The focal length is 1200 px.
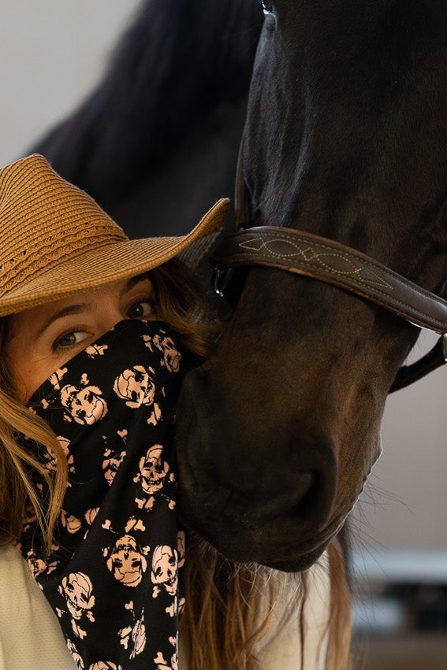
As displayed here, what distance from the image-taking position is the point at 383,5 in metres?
0.71

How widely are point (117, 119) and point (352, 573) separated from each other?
44 centimetres

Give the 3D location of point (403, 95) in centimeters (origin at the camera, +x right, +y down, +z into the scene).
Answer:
(10, -14, 70)

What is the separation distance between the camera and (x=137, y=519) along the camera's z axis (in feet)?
2.31

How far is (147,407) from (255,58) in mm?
289

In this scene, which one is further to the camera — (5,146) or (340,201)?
(5,146)

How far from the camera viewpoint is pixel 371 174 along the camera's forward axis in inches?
27.8

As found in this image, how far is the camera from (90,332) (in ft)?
2.50

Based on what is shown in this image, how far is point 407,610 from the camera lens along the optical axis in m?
2.33

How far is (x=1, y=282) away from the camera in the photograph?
707 mm

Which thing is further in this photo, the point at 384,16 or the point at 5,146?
the point at 5,146

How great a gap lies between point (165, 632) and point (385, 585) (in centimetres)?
166

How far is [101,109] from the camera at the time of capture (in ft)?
3.57

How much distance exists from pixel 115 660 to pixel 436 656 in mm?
2238

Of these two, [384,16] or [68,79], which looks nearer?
[384,16]

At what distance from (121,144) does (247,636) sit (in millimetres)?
457

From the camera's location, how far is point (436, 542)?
2.80 metres

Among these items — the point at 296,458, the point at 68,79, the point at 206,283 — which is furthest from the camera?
the point at 68,79

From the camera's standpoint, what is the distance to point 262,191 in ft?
2.58

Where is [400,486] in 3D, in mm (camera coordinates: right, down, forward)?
(410, 353, 2788)

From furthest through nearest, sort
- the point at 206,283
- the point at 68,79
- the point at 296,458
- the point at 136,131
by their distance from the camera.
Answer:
the point at 68,79 > the point at 136,131 > the point at 206,283 > the point at 296,458

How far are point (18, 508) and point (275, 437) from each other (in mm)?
199

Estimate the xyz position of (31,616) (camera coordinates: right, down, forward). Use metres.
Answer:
(-0.12, 0.18, 0.76)
